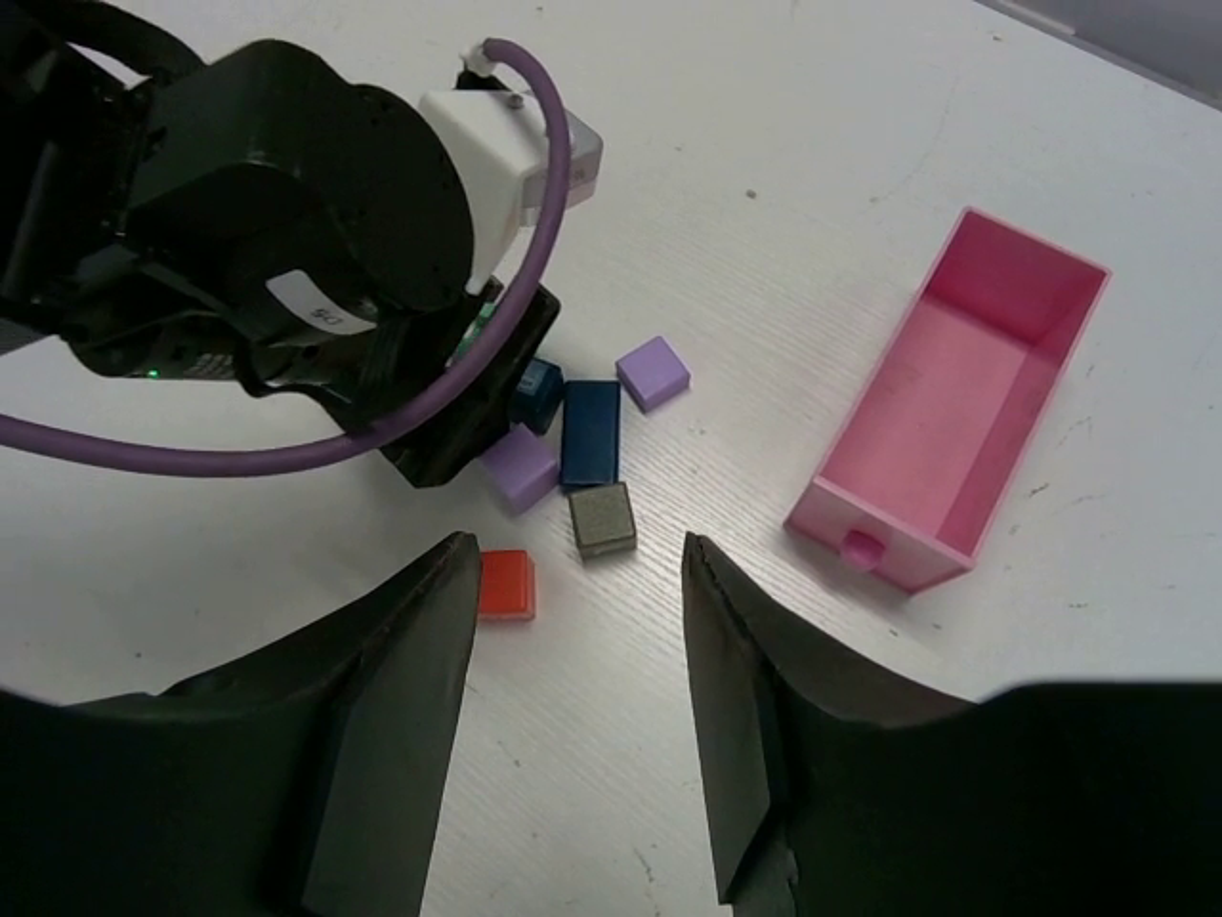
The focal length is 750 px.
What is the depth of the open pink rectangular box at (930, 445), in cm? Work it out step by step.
Real span ≈ 18.0 cm
Edges: (866, 569), (1038, 239)
Apparent span = √((1038 − 866)² + (569 − 239)²) = 372 px
Depth = focal length × real span / apparent span = 750 × 18.0 / 372 = 36.3 cm
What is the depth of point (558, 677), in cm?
36.8
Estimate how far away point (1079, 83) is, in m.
0.47
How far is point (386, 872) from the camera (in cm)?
9.0
